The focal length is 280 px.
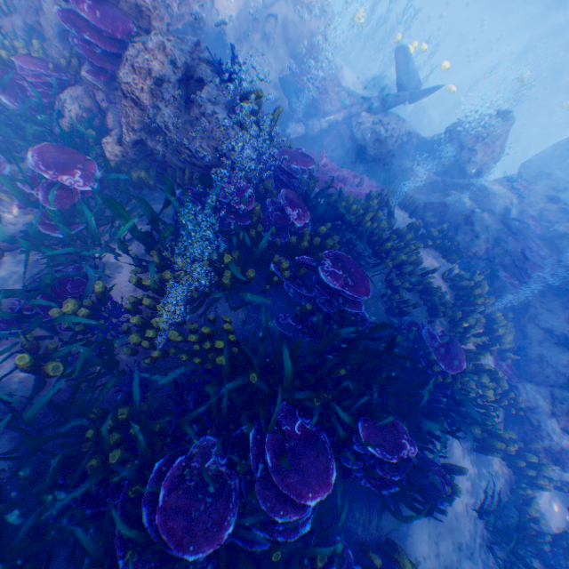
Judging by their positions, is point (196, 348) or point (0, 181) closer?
point (196, 348)

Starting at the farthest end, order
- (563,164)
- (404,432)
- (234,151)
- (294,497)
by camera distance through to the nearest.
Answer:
(563,164) > (234,151) > (404,432) > (294,497)

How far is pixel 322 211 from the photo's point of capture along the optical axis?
6.13 meters

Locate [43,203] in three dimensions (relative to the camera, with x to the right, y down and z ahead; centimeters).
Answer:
(-384, -129, 453)

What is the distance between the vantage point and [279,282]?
511 cm

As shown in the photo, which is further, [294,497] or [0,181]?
[0,181]

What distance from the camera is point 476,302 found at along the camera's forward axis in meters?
8.02

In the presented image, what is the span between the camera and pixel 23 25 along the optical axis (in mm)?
6562

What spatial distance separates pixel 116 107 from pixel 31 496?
6.31 metres

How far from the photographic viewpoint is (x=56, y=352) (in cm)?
378

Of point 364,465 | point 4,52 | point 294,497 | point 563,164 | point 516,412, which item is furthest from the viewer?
point 563,164

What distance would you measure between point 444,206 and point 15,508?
12.5 m

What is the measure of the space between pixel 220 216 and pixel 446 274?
690cm

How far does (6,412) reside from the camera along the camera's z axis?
12.1ft

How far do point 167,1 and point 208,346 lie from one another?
921 cm

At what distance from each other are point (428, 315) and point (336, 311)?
374 centimetres

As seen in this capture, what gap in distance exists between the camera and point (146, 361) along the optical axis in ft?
13.3

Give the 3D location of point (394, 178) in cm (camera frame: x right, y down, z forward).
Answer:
(502, -486, 1301)

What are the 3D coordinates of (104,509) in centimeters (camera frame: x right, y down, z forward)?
(-219, 274, 346)

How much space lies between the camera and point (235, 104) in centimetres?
523

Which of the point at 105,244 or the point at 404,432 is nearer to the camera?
the point at 404,432

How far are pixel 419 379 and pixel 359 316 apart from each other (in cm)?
164

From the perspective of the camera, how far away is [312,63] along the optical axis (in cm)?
1298
